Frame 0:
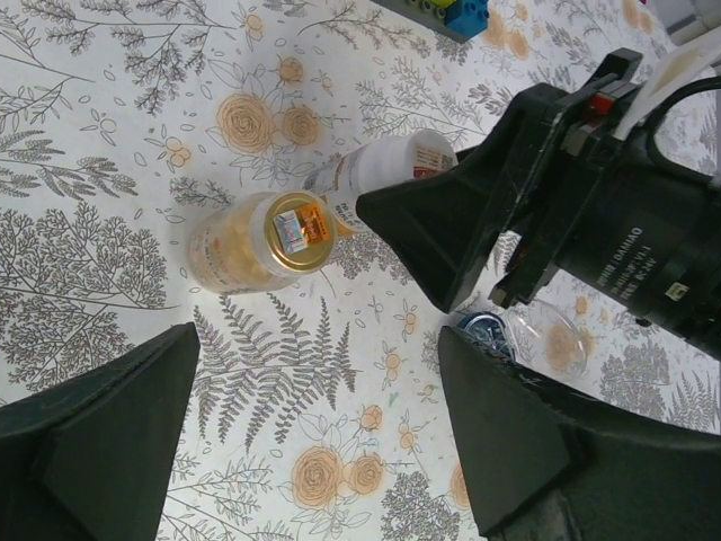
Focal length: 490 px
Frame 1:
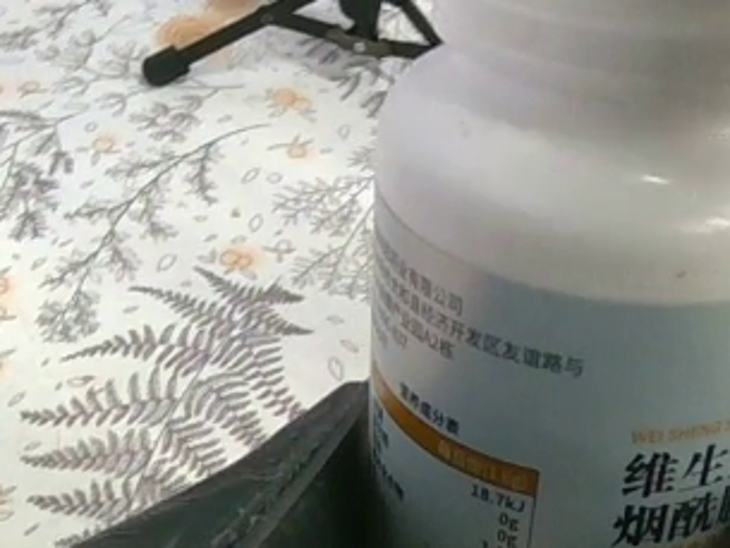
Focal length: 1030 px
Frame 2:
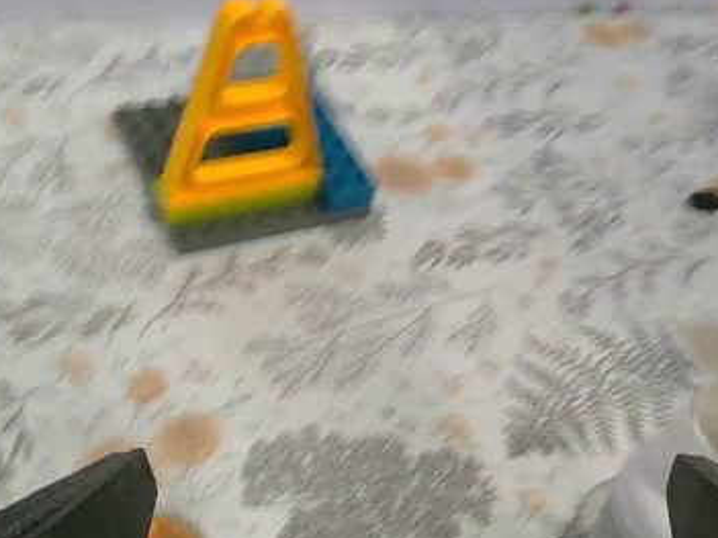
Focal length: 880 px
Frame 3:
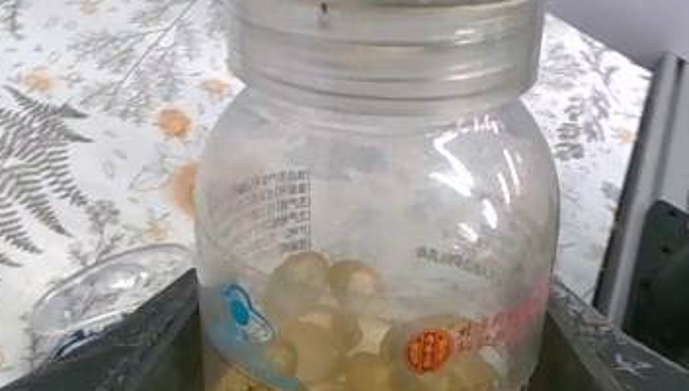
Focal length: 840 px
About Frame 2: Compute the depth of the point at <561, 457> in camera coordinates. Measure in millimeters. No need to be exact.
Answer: 476 millimeters
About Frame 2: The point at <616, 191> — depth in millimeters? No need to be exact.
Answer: 642 millimeters
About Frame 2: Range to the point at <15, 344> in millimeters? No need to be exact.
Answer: 467 millimeters
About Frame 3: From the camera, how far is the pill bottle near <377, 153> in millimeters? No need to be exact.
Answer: 97 millimeters
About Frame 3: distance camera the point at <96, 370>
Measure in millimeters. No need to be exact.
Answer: 97 millimeters
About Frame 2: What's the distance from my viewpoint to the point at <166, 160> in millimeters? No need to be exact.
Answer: 567 millimeters
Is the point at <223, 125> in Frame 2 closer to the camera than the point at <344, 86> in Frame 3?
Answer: No
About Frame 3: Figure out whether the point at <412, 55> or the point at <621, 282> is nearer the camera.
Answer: The point at <412, 55>
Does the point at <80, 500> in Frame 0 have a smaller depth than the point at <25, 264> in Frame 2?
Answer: Yes
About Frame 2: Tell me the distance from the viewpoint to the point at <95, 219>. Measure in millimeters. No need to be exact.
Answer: 536 millimeters
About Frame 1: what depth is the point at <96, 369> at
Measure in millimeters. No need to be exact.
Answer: 437 millimeters
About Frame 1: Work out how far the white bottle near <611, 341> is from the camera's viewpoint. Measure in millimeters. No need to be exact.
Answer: 90 millimeters
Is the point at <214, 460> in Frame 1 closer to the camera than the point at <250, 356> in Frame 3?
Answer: No
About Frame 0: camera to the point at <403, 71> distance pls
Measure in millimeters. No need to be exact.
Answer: 399 millimeters
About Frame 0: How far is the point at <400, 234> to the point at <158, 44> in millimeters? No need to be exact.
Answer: 188 millimeters
